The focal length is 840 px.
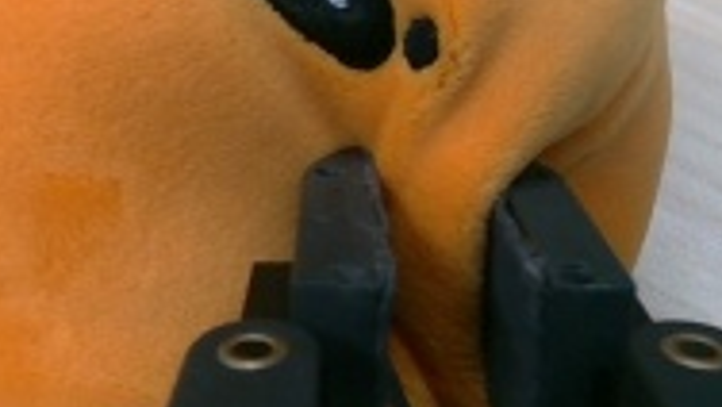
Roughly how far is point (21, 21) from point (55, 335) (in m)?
0.034

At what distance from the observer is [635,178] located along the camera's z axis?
10.7cm

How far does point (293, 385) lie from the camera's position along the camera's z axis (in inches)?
2.58

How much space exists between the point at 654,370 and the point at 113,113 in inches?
2.26

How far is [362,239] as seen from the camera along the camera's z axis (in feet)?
0.258

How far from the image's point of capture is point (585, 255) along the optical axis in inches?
3.01

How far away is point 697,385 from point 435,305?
0.033 m

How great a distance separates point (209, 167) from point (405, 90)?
2.3cm

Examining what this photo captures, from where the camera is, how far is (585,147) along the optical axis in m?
0.095

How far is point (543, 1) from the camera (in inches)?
3.26

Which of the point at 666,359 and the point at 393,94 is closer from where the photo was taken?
the point at 666,359

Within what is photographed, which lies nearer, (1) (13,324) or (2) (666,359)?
(2) (666,359)

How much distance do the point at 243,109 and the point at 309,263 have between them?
0.022m

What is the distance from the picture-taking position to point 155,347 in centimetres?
9.3

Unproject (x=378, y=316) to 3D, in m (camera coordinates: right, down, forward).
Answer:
(0.001, 0.010, 0.074)

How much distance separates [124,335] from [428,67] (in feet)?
0.145

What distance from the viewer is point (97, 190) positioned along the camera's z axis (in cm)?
8.9

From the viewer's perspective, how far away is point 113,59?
0.276 ft

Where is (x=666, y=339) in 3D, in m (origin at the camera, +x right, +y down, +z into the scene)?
(0.026, 0.012, 0.072)

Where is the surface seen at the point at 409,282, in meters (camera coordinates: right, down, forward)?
(0.005, 0.009, 0.094)
